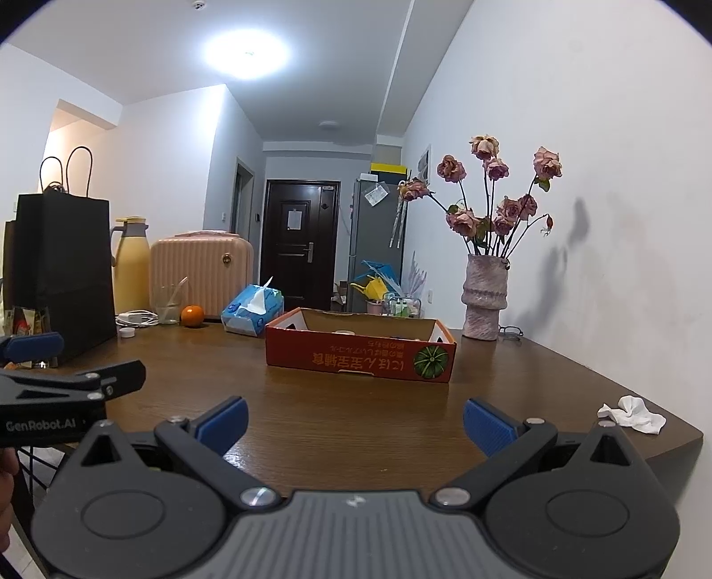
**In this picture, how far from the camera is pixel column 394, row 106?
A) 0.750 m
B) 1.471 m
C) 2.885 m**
C

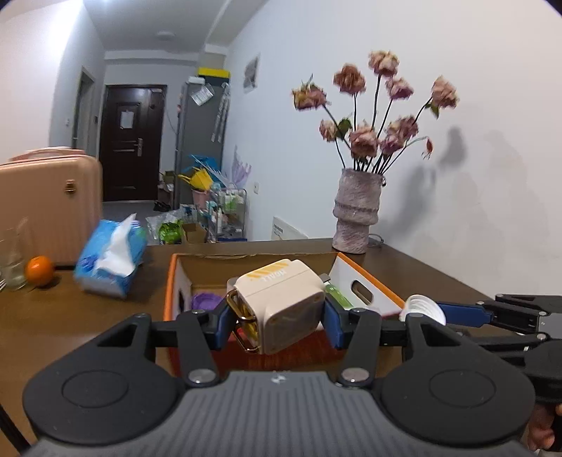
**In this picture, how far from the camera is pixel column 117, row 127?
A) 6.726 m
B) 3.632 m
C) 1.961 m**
B

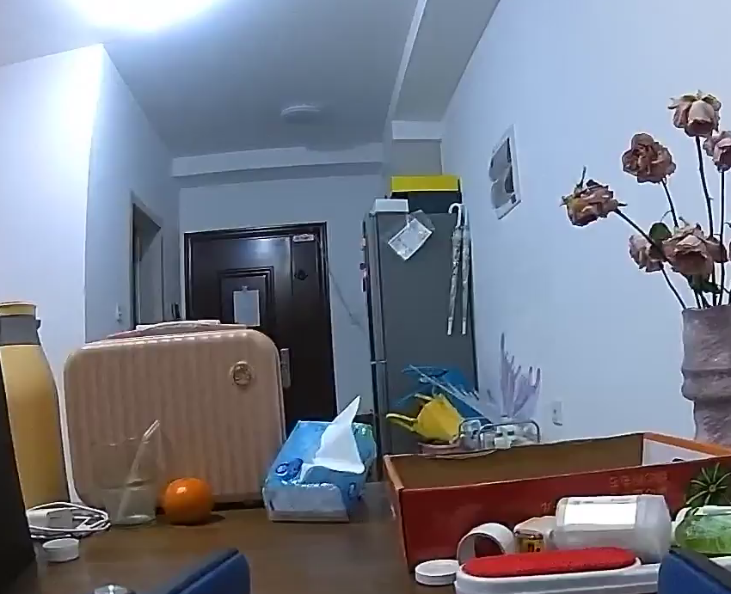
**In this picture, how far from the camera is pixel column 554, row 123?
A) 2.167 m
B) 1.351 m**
A

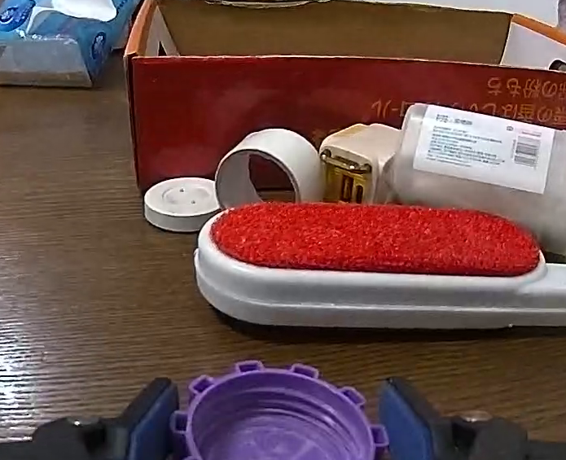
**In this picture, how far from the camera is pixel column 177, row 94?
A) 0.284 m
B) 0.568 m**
A

